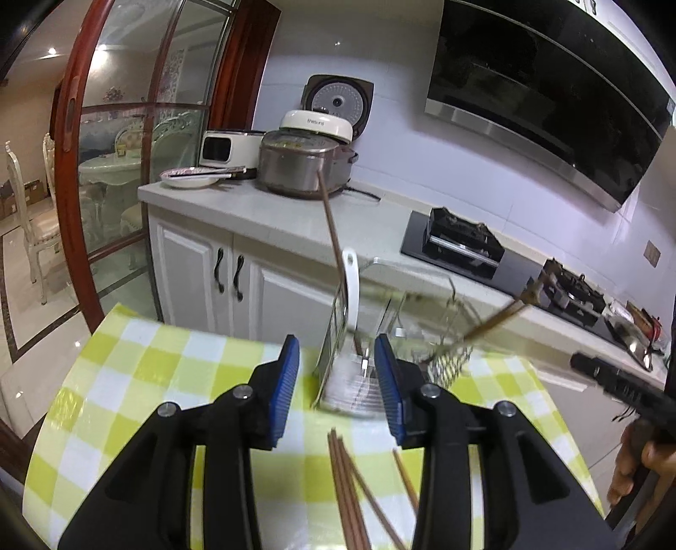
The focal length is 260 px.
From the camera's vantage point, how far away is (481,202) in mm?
854

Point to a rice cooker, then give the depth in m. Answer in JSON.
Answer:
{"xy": [304, 165], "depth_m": 0.632}

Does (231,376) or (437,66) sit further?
(437,66)

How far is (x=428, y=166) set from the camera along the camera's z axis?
0.87 m

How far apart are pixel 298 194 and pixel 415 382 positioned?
2.226 feet

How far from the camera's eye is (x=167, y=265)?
708 mm

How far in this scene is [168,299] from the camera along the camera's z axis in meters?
0.79

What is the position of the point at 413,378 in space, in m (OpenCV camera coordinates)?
(0.028, 0.037, 0.088)

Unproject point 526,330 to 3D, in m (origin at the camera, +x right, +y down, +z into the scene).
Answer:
(0.368, 0.101, 0.404)

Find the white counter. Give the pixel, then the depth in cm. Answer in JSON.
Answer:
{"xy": [271, 216], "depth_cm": 54.3}

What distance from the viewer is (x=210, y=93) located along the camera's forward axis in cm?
80.4

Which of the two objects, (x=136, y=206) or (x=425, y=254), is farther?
(x=136, y=206)

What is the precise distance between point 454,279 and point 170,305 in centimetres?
90.5

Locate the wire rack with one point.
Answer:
(393,351)

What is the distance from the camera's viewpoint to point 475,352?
48.9cm

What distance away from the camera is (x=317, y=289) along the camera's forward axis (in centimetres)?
55.7

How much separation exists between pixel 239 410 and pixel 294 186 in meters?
0.66

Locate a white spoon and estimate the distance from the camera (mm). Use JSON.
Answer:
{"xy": [351, 292], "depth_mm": 253}

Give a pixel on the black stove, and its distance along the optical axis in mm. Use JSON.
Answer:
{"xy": [465, 246], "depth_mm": 603}

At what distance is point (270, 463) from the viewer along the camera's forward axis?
213mm

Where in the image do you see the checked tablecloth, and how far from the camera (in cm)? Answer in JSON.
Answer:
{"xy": [140, 372], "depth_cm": 24.8}

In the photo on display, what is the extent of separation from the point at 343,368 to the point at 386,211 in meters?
0.64

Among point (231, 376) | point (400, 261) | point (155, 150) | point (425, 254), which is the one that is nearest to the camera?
point (231, 376)
